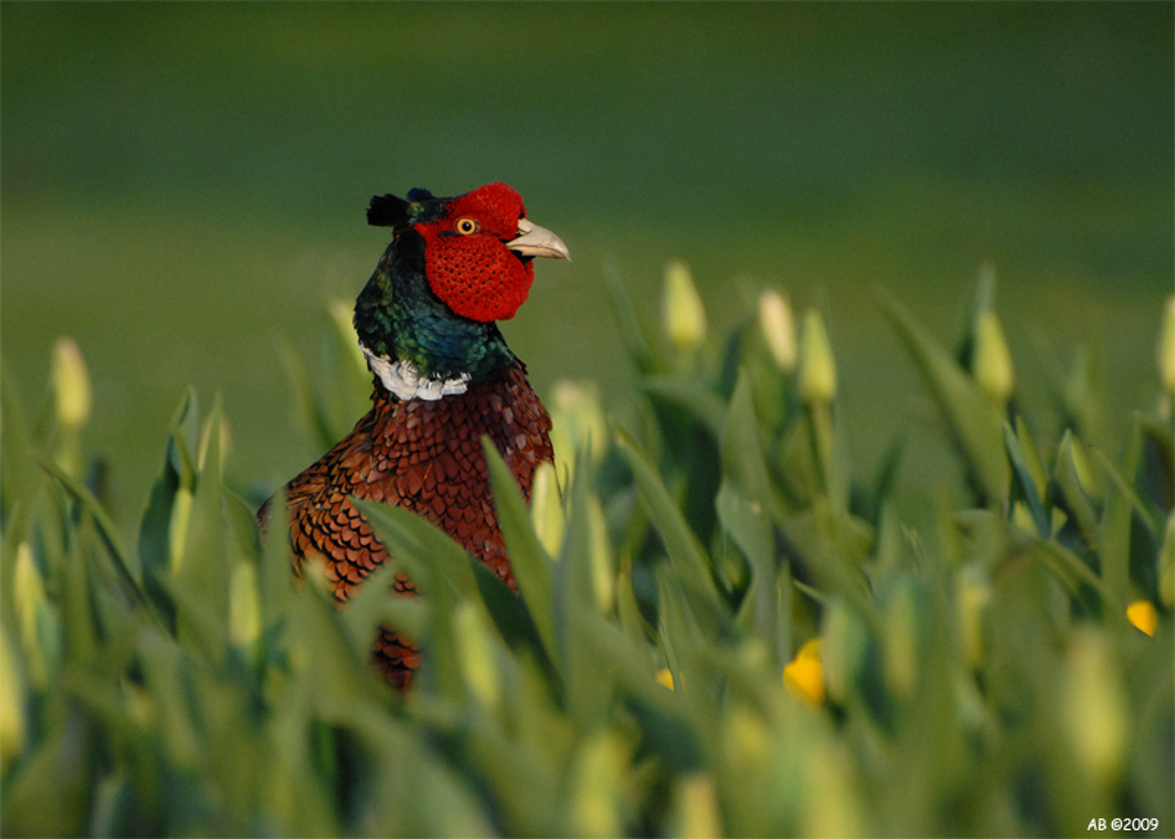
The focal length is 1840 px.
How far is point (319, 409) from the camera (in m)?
1.112
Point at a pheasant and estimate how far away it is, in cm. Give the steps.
Position in the image: (429, 391)
Edge pixels: (376, 664), (491, 184)
Size in the image = sqrt((491 - 376)^2 + (664 - 184)^2) = 494 px
True size: about 24.0 cm
Distance = focal length * true size / size in the image = 1840 * 24.0 / 494 = 89.4 cm
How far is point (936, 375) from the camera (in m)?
0.980
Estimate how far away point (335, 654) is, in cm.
68.5
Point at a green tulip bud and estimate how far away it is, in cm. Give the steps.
Position in the image: (1094, 707)
Edge pixels: (1084, 629), (1105, 783)
Size in the image = sqrt((1105 - 1084)^2 + (783 - 629)^2) = 155 px
True size: about 5.3 cm
Distance = focal length * true size / size in the image = 1840 * 5.3 / 155 = 62.9 cm
